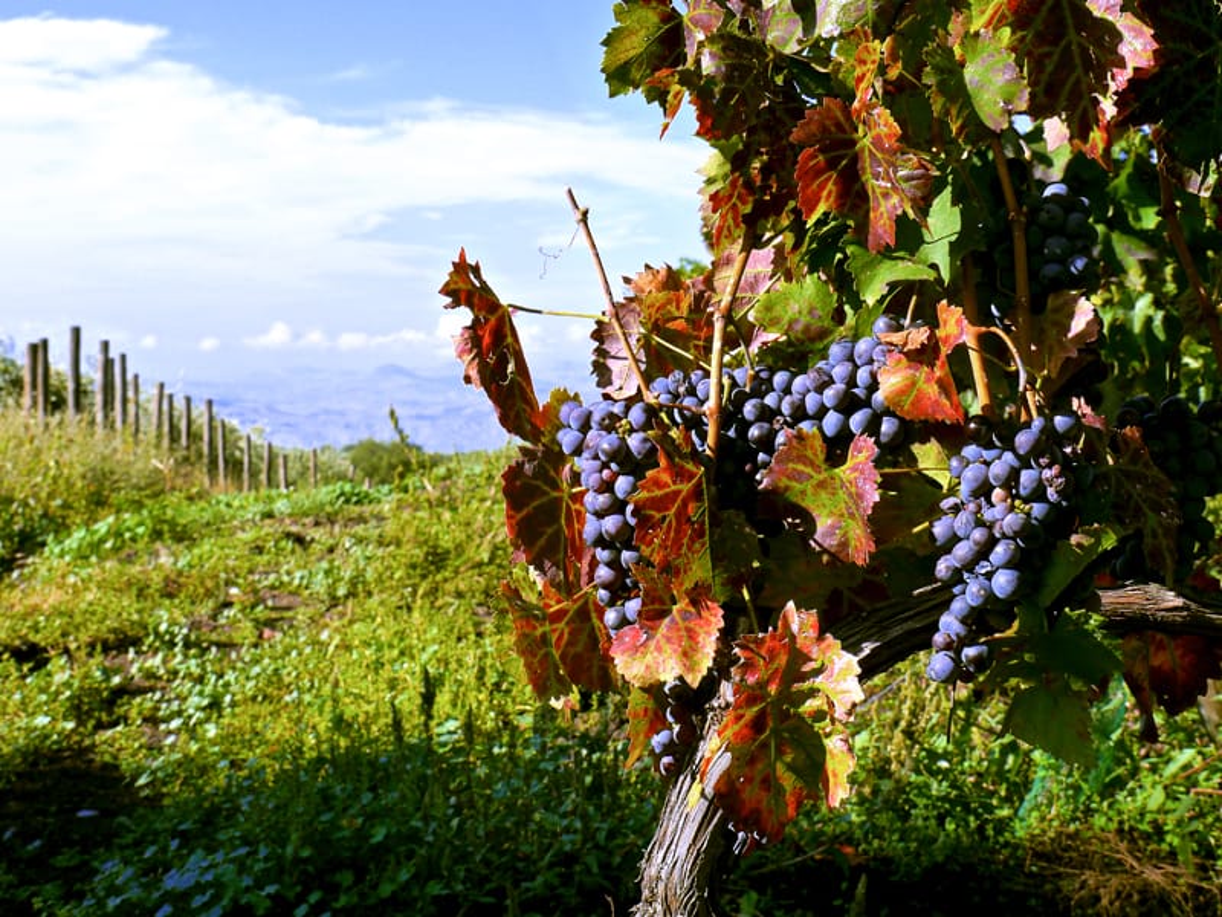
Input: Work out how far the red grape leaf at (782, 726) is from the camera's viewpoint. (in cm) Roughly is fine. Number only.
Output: 104
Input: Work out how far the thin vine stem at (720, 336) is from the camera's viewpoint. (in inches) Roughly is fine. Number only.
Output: 42
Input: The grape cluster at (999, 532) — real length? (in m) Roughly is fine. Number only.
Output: 0.16
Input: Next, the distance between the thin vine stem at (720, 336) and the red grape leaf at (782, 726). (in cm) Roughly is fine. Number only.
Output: 24
